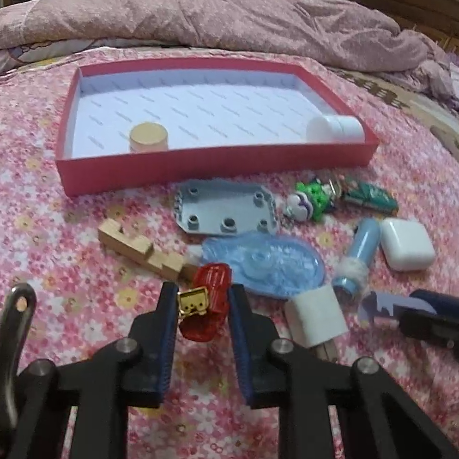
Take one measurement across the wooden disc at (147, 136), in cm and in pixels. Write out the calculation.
Actual size ≈ 3.1 cm
Opposite edges: (128, 138), (167, 136)
Size in the image = √((167 − 128)² + (138 − 136)²) = 39 px
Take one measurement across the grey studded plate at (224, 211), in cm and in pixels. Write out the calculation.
Actual size ≈ 6.9 cm
Opposite edges: (174, 209), (275, 205)
Size in the image = √((275 − 174)² + (209 − 205)²) = 101 px
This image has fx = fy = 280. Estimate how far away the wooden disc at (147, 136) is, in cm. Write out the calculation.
Depth = focal length × actual size ÷ size in the image = 280 × 3.1 ÷ 39 = 22.3 cm
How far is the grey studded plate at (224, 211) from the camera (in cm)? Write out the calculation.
Depth = focal length × actual size ÷ size in the image = 280 × 6.9 ÷ 101 = 19.1 cm
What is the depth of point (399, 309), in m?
0.124
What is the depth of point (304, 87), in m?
0.322
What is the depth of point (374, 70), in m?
0.673
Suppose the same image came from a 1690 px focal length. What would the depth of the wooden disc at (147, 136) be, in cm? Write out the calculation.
Depth = focal length × actual size ÷ size in the image = 1690 × 3.1 ÷ 39 = 134.3 cm
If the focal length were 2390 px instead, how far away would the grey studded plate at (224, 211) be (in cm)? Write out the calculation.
Depth = focal length × actual size ÷ size in the image = 2390 × 6.9 ÷ 101 = 163.3 cm
